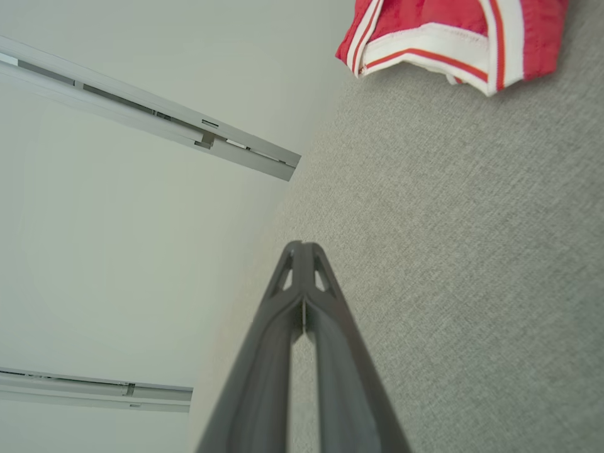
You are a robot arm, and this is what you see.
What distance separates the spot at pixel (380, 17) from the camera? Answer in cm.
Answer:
23.2 centimetres
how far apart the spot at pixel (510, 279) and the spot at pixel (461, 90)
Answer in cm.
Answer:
11.5 centimetres
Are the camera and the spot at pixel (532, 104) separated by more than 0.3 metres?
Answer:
No
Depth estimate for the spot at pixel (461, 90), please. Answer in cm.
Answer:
18.5 centimetres
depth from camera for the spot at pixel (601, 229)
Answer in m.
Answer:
0.110 metres
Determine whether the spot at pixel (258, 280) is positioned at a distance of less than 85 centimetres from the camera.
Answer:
Yes
